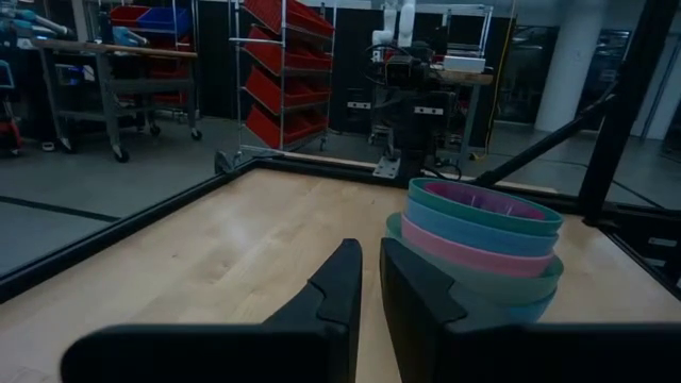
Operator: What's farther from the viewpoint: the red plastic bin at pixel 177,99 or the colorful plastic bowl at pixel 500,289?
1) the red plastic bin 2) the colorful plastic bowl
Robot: 1
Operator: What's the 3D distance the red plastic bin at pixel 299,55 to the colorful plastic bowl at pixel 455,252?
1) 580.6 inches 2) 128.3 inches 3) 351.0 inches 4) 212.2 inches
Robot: 2
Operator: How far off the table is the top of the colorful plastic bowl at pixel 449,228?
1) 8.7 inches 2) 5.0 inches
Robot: 2
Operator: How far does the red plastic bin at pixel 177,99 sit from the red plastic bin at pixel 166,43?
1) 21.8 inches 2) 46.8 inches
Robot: 2
